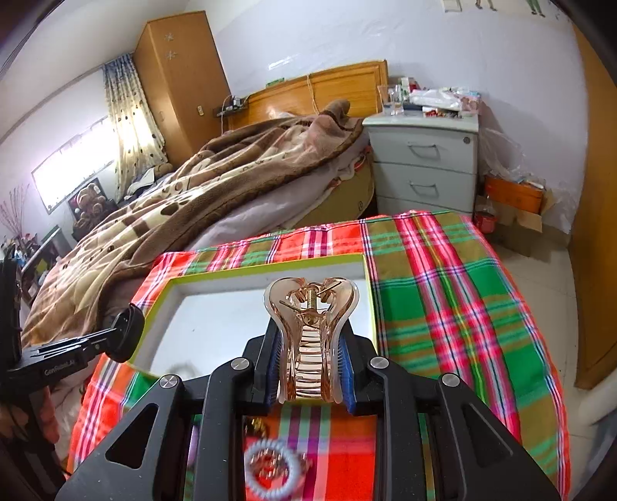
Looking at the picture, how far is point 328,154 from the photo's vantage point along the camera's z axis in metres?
0.664

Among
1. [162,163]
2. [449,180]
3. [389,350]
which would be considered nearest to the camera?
[389,350]

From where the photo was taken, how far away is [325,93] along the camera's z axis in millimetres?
1093

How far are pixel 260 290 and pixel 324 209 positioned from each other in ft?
1.652

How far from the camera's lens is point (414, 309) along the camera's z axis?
0.716 ft

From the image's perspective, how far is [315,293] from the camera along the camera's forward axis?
120 mm

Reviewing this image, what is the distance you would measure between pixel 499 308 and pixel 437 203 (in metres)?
0.656

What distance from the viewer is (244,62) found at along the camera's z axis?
1.386 meters

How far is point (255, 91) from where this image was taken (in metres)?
1.503

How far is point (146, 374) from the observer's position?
194 millimetres

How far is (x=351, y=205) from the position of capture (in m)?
0.830

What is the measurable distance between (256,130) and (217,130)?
77.4 centimetres

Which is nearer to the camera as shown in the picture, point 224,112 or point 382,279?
point 382,279

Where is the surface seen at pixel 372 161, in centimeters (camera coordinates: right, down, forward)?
(24.4, -36.4, 81.4)

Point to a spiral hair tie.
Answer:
[270,470]

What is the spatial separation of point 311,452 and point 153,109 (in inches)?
107.84

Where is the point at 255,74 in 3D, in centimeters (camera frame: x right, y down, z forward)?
(-39.7, -143.4, 140.2)

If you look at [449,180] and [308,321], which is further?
[449,180]
